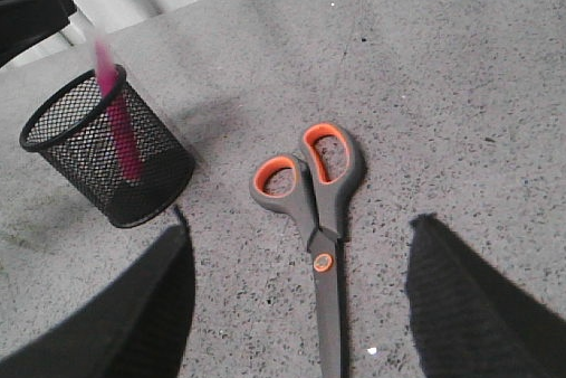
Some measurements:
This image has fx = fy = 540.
Question: With pixel rows counted downward from the top edge, which has the smaller row number, the pink pen at pixel <106, 74> or the scissors at pixel <317, 199>?
[a] the scissors
[b] the pink pen
Answer: b

Question: If a vertical crop line were drawn between the pink pen at pixel <106, 74> and the scissors at pixel <317, 199>, which side, left or right, should you keep to retain the pink pen at pixel <106, 74>?
[a] left
[b] right
Answer: a

Question: If you're looking at the scissors at pixel <317, 199> in the image and want to look at the pink pen at pixel <106, 74> next, which way do you shift your gaze, right or left?
[a] left
[b] right
Answer: a

